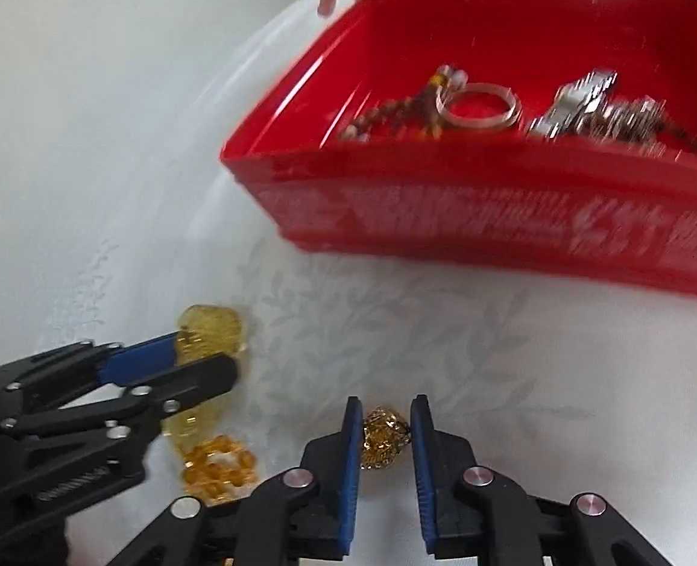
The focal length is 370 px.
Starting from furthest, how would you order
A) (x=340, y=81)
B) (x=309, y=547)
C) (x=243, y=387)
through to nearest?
(x=340, y=81)
(x=243, y=387)
(x=309, y=547)

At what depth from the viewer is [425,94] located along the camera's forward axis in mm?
199

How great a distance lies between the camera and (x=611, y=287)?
0.388 ft

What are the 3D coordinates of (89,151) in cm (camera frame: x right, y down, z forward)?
(-42.1, -21.8, 46.3)

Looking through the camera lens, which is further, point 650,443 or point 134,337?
point 134,337

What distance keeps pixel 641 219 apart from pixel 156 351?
0.212 meters

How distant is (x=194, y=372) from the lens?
143mm

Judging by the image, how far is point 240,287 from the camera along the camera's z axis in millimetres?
203

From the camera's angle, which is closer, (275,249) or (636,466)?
(636,466)

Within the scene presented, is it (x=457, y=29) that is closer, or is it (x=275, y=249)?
(x=275, y=249)

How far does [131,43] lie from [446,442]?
78.8 cm

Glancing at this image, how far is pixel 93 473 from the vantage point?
79 mm

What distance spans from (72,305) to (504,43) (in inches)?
19.02

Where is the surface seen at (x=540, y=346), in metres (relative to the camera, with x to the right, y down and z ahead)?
(0.070, 0.023, 0.121)

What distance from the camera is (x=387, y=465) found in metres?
0.121

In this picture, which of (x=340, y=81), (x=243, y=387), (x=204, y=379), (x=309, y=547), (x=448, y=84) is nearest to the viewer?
(x=309, y=547)

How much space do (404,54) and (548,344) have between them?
268 mm

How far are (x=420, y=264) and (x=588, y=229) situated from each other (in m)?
0.076

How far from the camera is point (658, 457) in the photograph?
0.266 feet

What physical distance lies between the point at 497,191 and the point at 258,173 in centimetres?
9.2

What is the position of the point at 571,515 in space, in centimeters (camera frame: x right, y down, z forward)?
(4.6, 4.9, 5.6)

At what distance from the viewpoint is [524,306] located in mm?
131

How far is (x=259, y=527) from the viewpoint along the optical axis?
62 mm
